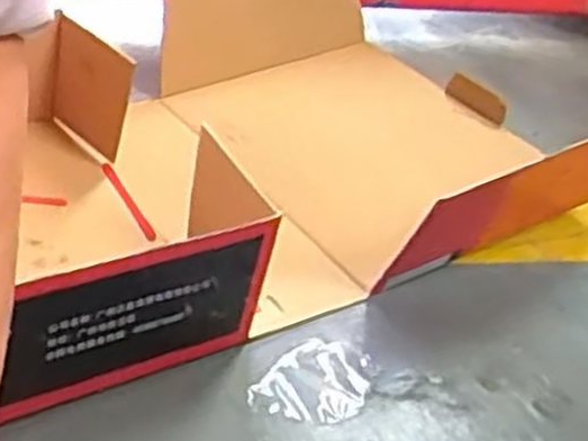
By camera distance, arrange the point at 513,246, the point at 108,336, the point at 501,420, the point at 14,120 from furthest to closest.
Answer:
1. the point at 513,246
2. the point at 501,420
3. the point at 108,336
4. the point at 14,120

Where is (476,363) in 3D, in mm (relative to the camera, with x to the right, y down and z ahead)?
(101, 82, 552)

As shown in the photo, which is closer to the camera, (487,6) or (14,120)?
(14,120)

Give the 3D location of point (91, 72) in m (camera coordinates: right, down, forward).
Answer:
(-0.142, -0.104, 0.612)

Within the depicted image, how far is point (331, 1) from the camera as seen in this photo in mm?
814

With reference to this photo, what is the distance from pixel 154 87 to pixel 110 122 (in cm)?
10.9

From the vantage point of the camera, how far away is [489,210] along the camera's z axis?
0.626 m

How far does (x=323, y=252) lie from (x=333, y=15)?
297 millimetres

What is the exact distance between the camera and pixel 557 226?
698mm

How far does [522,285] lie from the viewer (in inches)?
24.94

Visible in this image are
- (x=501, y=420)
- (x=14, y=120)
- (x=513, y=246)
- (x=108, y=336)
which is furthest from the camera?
(x=513, y=246)

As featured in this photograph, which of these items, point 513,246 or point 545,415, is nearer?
point 545,415

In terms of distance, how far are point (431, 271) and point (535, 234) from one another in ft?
0.358

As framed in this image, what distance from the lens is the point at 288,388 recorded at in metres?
0.498

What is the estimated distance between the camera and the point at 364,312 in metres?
0.578

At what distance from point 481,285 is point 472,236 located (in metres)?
0.032

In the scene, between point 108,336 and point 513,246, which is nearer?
point 108,336

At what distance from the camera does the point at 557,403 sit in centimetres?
54.2

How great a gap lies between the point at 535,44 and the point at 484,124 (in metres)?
0.271

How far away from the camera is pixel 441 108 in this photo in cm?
77.3

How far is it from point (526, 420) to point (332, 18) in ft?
1.386

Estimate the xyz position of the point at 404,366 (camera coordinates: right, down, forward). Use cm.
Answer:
(6.0, 8.2, 53.8)

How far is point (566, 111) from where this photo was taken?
868 millimetres
